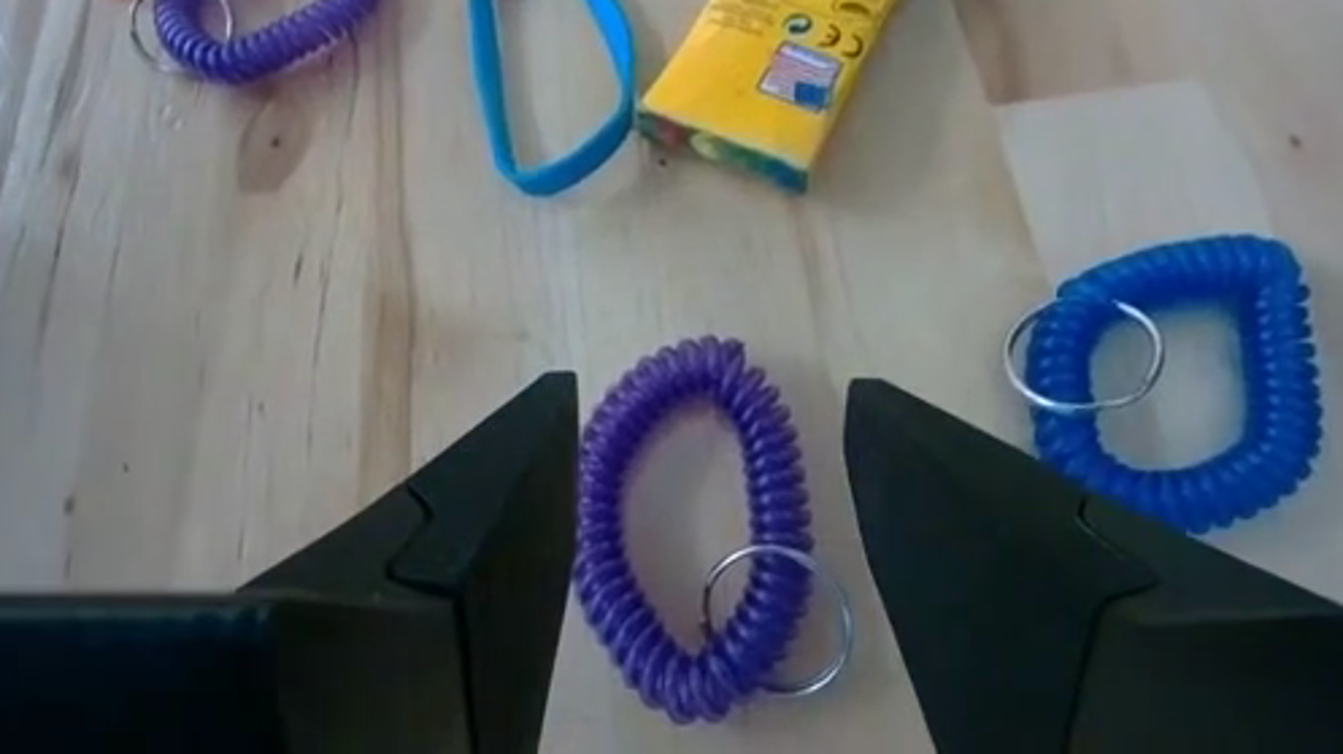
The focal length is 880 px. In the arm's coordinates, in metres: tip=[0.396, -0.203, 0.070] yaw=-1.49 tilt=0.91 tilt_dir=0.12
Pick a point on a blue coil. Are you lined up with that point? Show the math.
Blue coil: pixel (1233, 271)
Where the gripper would land, going straight down: (703, 533)
Gap right in the image ≈ 0.093 m
Gap up in the image ≈ 0.039 m
Image right, in the arm's axes = (cos(yaw), sin(yaw)) = (cos(-1.49), sin(-1.49)) = (0.081, -0.997)
Image up, in the arm's axes = (-sin(yaw), cos(yaw)) = (0.997, 0.081)
Move = gap right × image right + gap up × image up = 0.093 × (0.081, -0.997) + 0.039 × (0.997, 0.081) = (0.046, -0.090) m
Goal = tip + move = (0.396, -0.203) + (0.046, -0.090) = (0.442, -0.293) m
Distance to move = √(0.046² + (-0.090)²) = 0.101 m
Lined up (within 0.02 m)? 0.101 ≥ 0.02, so no
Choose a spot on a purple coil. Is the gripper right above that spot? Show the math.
Purple coil: pixel (687, 685)
Where the gripper would land, going straight down: (703, 533)
Gap right in the image ≈ -0.004 m
Gap up in the image ≈ -0.025 m
Image right, in the arm's axes = (cos(yaw), sin(yaw)) = (cos(-1.49), sin(-1.49)) = (0.081, -0.997)
Image up, in the arm's axes = (-sin(yaw), cos(yaw)) = (0.997, 0.081)
Move = gap right × image right + gap up × image up = -0.004 × (0.081, -0.997) + (-0.025) × (0.997, 0.081) = (-0.025, 0.002) m
Goal = tip + move = (0.396, -0.203) + (-0.025, 0.002) = (0.371, -0.201) m
Distance to move = √((-0.025)² + 0.002²) = 0.025 m
Lined up (within 0.02 m)? 0.025 ≥ 0.02, so no
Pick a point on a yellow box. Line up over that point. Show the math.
Yellow box: pixel (752, 87)
Where the gripper would land, going straight down: (703, 533)
Gap right in the image ≈ 0.013 m
Gap up in the image ≈ 0.080 m
Image right, in the arm's axes = (cos(yaw), sin(yaw)) = (cos(-1.49), sin(-1.49)) = (0.081, -0.997)
Image up, in the arm's axes = (-sin(yaw), cos(yaw)) = (0.997, 0.081)
Move = gap right × image right + gap up × image up = 0.013 × (0.081, -0.997) + 0.080 × (0.997, 0.081) = (0.081, -0.006) m
Goal = tip + move = (0.396, -0.203) + (0.081, -0.006) = (0.477, -0.209) m
Distance to move = √(0.081² + (-0.006)²) = 0.081 m
Lined up to begin with (within 0.02 m)? 0.081 ≥ 0.02, so no
